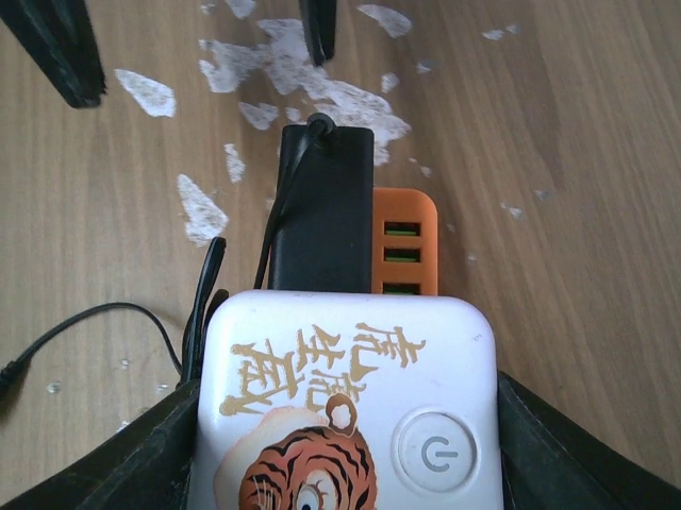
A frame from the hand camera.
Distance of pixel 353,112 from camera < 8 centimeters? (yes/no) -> no
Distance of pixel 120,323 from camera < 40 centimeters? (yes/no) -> yes
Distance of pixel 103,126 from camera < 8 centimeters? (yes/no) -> no
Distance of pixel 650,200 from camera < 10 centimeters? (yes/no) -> no
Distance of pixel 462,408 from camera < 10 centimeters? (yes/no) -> yes
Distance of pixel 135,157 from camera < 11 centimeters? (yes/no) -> no
